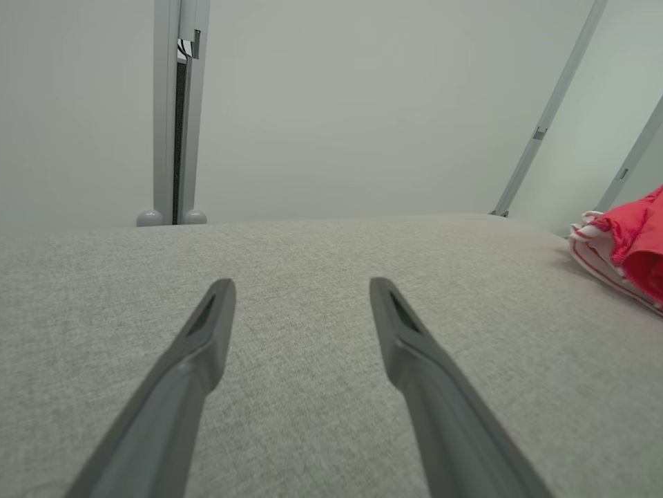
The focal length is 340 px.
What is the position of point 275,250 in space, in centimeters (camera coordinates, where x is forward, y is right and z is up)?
(23.0, -3.8, -0.1)

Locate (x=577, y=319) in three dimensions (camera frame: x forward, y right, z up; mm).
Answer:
(239, 171, -49)

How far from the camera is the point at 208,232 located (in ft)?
0.790

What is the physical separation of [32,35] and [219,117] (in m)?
0.232

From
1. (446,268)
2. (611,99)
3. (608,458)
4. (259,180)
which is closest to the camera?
(608,458)

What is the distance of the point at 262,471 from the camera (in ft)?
0.315

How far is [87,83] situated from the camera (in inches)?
15.60

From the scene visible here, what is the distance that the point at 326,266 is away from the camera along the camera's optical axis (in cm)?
22.2

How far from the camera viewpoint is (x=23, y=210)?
409mm

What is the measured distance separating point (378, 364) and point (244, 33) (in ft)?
1.658

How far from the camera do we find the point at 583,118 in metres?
1.013

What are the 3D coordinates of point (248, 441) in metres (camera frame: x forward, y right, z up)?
(0.103, -0.027, -0.062)

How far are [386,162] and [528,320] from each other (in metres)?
0.576

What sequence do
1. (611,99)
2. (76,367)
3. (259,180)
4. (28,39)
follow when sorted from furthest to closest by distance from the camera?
(611,99)
(259,180)
(28,39)
(76,367)

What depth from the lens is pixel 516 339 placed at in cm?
19.5

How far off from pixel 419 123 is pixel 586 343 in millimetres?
629

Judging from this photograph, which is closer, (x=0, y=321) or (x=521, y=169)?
(x=0, y=321)

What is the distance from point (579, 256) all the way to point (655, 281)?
0.059m

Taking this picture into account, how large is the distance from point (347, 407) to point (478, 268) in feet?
0.655

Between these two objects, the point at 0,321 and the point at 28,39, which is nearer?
the point at 0,321

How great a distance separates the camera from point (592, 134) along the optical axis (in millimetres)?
1017

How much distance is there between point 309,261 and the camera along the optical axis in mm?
224

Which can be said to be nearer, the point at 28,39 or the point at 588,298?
the point at 588,298
